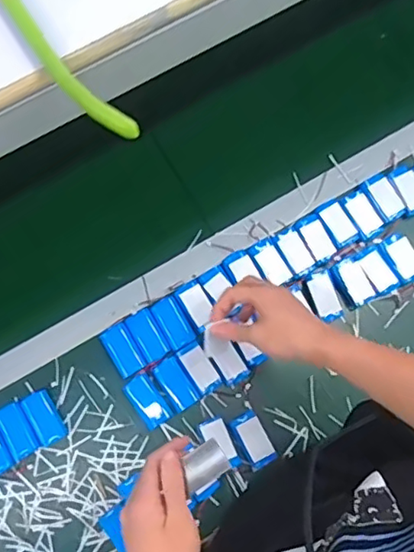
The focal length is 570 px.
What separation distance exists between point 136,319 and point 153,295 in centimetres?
4.1

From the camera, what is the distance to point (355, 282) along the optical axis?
777 mm

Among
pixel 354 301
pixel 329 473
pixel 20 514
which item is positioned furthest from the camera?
pixel 354 301

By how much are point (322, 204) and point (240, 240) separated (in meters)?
0.121

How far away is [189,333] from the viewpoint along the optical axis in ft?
2.440

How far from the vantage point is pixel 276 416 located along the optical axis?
29.55 inches

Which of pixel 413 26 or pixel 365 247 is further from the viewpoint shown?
pixel 413 26

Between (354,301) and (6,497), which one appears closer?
(6,497)

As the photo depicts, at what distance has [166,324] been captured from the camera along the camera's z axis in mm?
750

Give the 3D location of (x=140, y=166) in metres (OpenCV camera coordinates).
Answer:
(-0.107, -0.174, 0.921)

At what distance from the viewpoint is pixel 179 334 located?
745mm

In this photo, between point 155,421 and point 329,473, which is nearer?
point 329,473

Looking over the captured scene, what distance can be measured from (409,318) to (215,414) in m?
0.292

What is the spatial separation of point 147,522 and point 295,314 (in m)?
0.249

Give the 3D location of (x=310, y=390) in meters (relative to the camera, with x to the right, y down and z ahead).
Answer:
(0.137, 0.152, 0.761)

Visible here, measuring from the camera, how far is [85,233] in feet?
3.006

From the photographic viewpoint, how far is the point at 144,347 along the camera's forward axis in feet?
2.430

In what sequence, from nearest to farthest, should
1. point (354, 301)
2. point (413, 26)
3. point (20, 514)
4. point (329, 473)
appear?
point (329, 473), point (20, 514), point (354, 301), point (413, 26)

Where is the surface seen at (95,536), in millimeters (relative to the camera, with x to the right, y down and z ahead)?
(-140, 325, 697)

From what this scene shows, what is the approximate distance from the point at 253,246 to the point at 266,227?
3.6cm

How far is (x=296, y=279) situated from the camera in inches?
30.47

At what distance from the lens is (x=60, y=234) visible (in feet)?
2.971

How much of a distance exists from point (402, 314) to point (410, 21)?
0.593 metres
